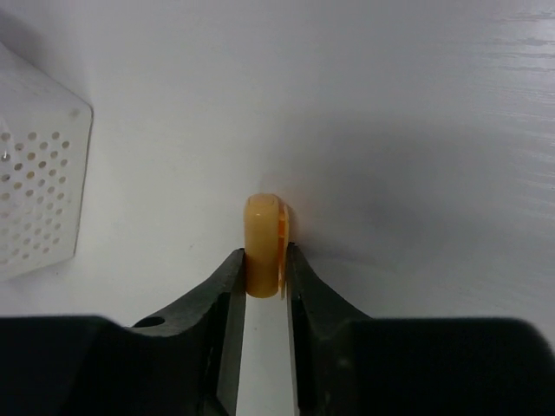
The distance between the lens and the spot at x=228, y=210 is 6.7 inches.
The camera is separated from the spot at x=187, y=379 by 2.5 inches.
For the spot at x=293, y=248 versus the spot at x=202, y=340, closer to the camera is the spot at x=202, y=340.
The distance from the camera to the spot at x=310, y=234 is 5.9 inches.
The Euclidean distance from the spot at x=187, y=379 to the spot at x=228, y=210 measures 4.4 inches.
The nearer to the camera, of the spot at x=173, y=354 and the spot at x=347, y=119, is the spot at x=173, y=354.
